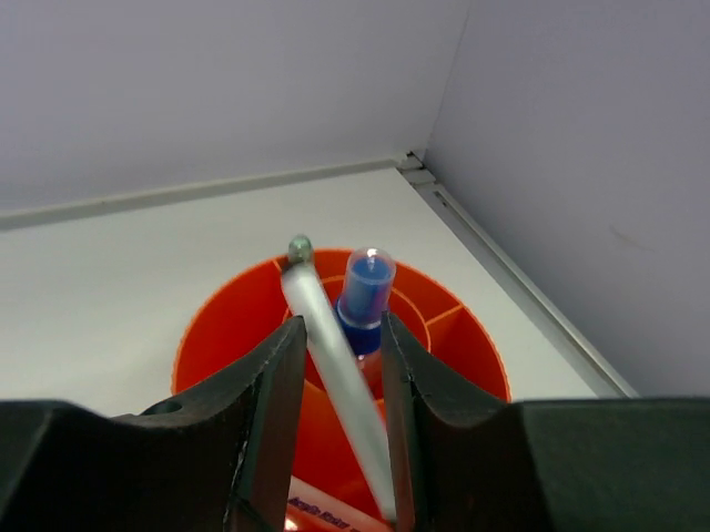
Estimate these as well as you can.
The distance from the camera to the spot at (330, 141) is 472 mm.
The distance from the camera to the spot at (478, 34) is 430 mm.
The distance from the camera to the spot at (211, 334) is 208 mm.
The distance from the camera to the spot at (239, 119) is 404 mm.
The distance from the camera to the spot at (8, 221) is 351 mm.
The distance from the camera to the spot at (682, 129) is 293 mm.
